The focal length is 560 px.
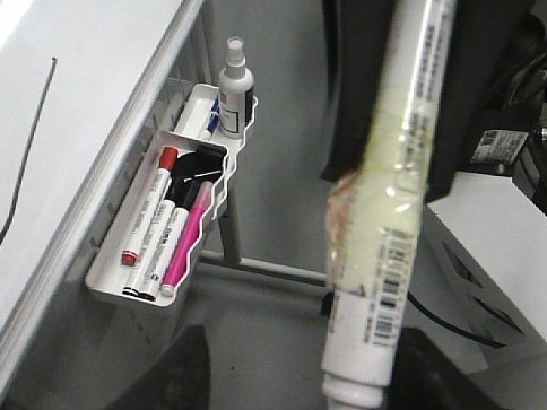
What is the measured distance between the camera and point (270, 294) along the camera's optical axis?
1.31 meters

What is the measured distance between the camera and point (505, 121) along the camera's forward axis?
49.1cm

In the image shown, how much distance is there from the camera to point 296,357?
1.24 metres

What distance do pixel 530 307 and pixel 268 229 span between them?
2.896 feet

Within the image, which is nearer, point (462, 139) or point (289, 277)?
point (462, 139)

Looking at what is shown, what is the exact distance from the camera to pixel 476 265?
553mm

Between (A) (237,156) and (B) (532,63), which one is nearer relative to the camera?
(B) (532,63)

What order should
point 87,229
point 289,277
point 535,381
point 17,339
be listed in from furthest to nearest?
point 289,277 > point 535,381 > point 87,229 > point 17,339

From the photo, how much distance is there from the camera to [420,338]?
0.351 ft

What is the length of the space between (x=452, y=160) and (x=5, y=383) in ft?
0.99

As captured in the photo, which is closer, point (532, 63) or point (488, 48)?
point (488, 48)

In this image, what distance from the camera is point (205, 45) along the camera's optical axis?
676 mm

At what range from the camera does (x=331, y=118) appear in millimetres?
121

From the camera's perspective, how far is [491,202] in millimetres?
568

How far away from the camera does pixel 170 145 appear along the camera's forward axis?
629 mm

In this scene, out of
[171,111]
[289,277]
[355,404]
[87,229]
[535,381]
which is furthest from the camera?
[289,277]

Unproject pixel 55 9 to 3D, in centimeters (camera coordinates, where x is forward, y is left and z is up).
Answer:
(41.8, 15.8, 14.2)

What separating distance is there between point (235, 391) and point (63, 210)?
0.90 meters

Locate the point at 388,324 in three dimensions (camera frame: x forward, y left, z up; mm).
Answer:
(111, -23, -24)

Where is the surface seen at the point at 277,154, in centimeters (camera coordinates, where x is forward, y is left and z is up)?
(150.7, -1.1, 13.8)

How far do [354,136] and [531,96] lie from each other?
41.5 centimetres

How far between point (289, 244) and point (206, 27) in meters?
0.77
